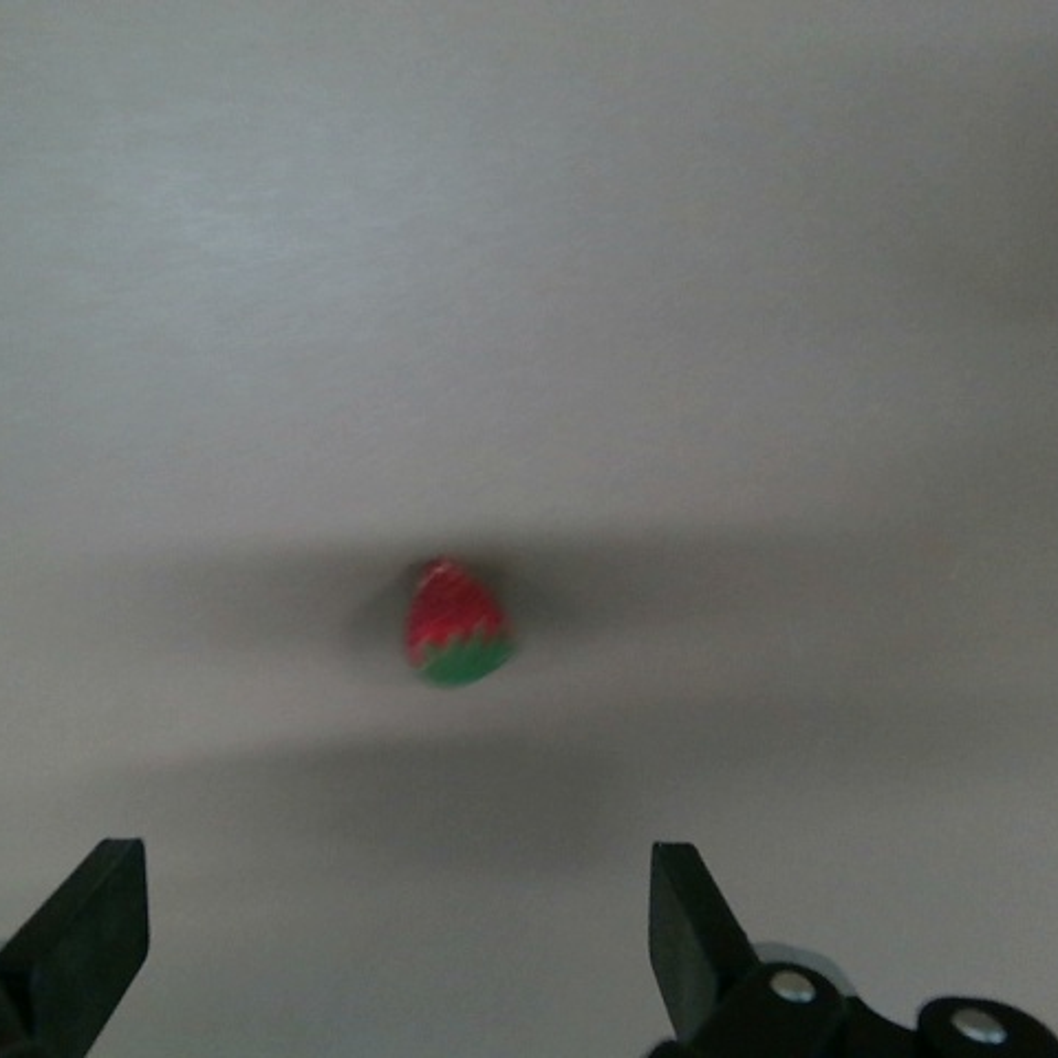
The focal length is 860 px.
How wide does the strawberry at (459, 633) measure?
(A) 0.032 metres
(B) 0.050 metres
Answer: A
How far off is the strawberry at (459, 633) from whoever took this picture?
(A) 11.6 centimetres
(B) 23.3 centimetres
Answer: B
